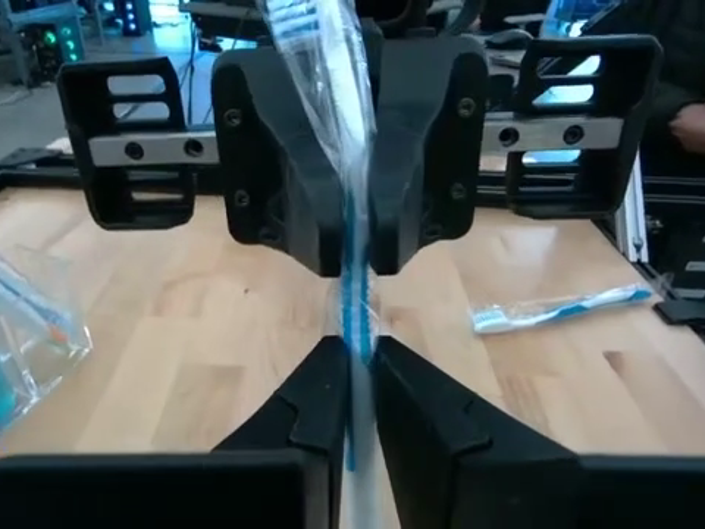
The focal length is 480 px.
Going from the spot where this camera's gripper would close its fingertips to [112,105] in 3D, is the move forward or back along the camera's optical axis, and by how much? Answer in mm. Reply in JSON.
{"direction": "forward", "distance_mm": 47}

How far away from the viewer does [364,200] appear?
0.093 metres

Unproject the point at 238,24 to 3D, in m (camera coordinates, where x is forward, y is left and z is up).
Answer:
(1.018, 0.249, 0.524)

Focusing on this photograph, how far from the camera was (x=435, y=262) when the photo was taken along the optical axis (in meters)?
0.483

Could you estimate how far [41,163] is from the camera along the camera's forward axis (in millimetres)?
578

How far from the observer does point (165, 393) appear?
316mm

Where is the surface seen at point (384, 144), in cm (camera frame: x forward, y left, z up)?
(10.2, -0.6, 2.5)

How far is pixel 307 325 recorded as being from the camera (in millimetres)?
388

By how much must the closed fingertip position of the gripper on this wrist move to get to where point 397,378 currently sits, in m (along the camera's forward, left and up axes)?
(-0.026, -0.007, 0.000)

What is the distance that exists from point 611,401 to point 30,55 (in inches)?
191.63

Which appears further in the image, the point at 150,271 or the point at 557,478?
the point at 150,271

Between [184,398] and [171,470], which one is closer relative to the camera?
[171,470]

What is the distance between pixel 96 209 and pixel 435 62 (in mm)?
121

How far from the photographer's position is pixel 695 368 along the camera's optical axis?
0.382m

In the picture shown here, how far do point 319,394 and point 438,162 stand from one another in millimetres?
92

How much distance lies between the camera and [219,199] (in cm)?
56.1

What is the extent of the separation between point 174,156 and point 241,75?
40 millimetres

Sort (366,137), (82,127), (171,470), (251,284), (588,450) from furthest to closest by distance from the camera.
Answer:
(251,284) → (588,450) → (82,127) → (366,137) → (171,470)

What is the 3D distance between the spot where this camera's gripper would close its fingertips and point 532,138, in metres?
0.095

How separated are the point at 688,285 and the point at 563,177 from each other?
604 mm

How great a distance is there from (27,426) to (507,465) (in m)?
0.334

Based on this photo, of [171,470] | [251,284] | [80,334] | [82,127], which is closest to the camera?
[171,470]

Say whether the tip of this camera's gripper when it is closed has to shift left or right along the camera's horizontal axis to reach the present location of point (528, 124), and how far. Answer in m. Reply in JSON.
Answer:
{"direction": "right", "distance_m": 0.054}

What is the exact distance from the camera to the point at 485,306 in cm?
42.9

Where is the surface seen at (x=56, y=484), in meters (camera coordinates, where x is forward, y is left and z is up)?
(0.034, 0.022, -0.017)

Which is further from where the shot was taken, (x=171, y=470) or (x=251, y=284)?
(x=251, y=284)

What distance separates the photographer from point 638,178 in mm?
539
